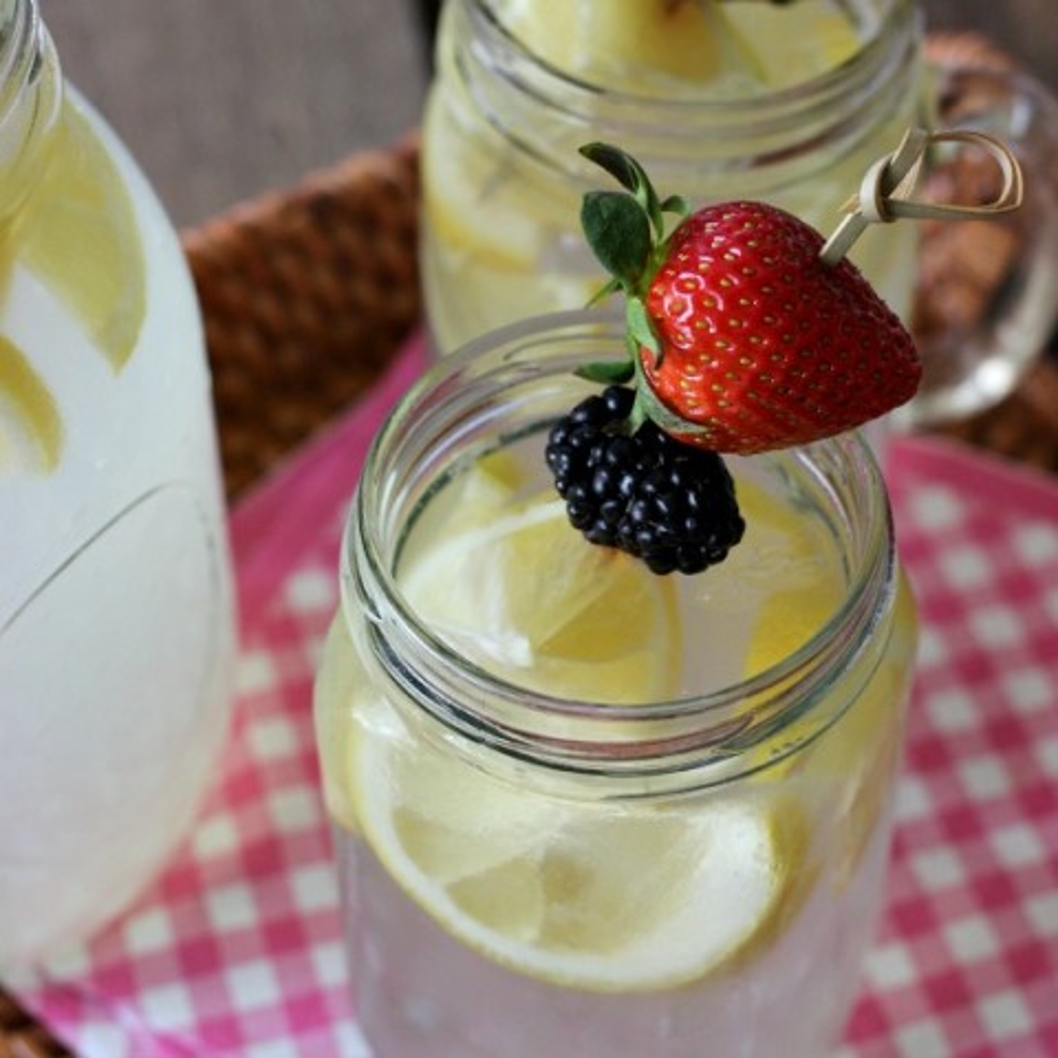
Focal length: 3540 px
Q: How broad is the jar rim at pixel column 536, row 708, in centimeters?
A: Roughly 6.8cm
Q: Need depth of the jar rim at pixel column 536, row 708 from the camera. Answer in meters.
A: Roughly 0.443m
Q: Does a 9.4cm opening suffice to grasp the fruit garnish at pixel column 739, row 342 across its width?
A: Yes
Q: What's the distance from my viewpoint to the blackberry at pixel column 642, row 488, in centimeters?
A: Roughly 44.5cm
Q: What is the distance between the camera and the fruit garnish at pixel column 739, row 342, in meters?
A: Roughly 0.433m
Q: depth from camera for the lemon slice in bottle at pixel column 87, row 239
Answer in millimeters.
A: Roughly 482mm
